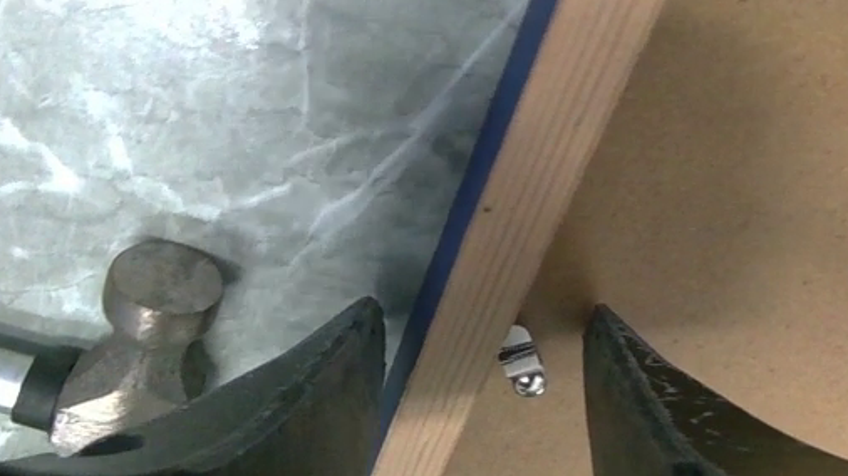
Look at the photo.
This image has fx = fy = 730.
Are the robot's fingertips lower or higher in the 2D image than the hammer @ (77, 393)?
Higher
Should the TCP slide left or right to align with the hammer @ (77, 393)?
Left
